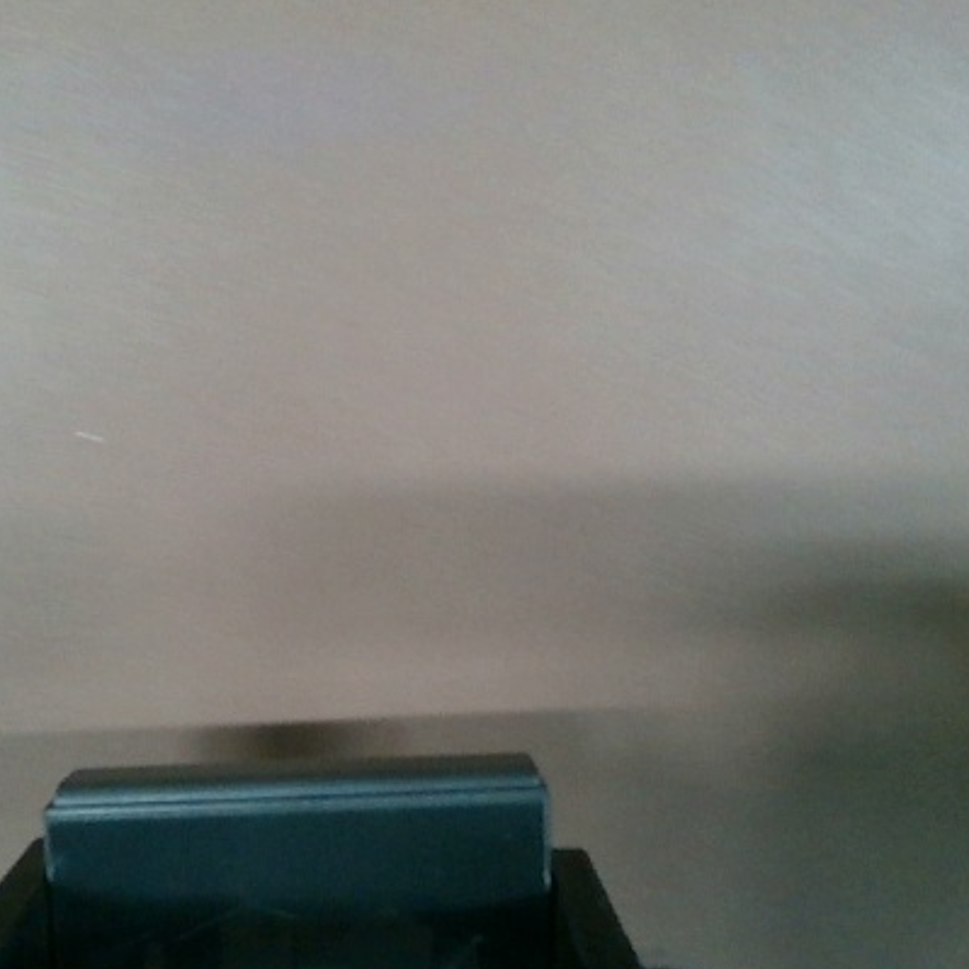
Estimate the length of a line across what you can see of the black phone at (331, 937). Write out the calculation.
True size ~ 7.1 cm
Endpoints: (54, 937), (547, 937)
Apparent size = 547 - 54 = 493 px
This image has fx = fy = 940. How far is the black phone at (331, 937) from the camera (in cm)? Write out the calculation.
Depth = focal length * true size / apparent size = 940 * 7.1 / 493 = 13.5 cm
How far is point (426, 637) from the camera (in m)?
0.184
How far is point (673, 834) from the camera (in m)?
0.194
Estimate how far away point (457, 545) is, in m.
0.181
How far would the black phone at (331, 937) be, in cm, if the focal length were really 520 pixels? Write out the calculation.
Depth = focal length * true size / apparent size = 520 * 7.1 / 493 = 7.5 cm
